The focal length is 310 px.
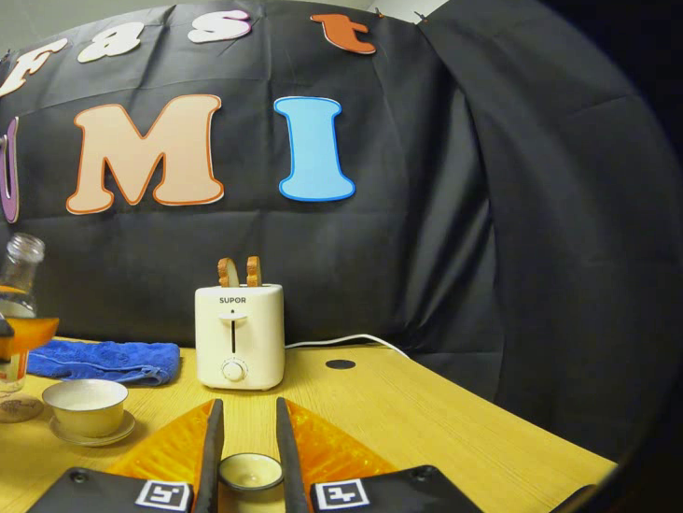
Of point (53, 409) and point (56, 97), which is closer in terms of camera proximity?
point (53, 409)

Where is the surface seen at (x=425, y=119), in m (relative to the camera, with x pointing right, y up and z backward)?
(0.257, 0.414, -0.714)

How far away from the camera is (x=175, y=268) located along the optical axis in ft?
1.863

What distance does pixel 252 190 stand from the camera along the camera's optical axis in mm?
614

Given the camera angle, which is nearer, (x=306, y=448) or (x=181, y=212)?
(x=306, y=448)

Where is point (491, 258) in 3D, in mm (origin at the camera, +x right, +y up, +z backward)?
(384, 1, -685)

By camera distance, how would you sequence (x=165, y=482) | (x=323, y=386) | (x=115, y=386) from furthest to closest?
(x=323, y=386)
(x=115, y=386)
(x=165, y=482)

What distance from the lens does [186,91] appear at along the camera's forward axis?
0.564 meters

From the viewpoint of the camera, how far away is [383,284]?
2.221 ft

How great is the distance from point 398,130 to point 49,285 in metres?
1.005

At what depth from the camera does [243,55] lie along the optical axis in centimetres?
61.9

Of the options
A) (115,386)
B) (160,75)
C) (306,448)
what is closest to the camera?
(306,448)

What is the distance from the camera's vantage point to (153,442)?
0.073 metres

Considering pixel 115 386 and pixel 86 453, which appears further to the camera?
pixel 115 386

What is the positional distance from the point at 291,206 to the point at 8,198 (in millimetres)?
763

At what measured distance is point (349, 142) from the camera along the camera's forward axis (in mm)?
674

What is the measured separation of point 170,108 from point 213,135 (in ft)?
0.472

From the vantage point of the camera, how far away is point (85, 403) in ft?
0.526

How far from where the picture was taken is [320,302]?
0.652 meters

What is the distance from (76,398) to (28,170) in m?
0.731

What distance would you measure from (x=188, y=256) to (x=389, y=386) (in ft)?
1.631

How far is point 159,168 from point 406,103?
2.201 ft

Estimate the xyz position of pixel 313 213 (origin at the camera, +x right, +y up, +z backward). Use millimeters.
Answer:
(-58, 107, -647)
